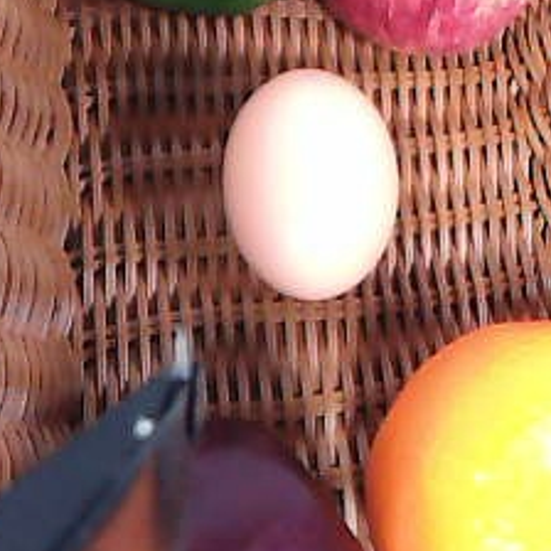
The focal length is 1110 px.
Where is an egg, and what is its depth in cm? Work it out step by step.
Pixel: (311, 156)
Endpoints: (311, 70), (311, 298)
Span in pixels = 298 - 70 = 228 px
Real span ≈ 5.7 cm
Depth = focal length · real span / span in pixels = 1110 · 5.7 / 228 = 27.8 cm
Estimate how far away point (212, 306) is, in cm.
28.7
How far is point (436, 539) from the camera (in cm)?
23.0
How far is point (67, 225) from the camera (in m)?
0.283
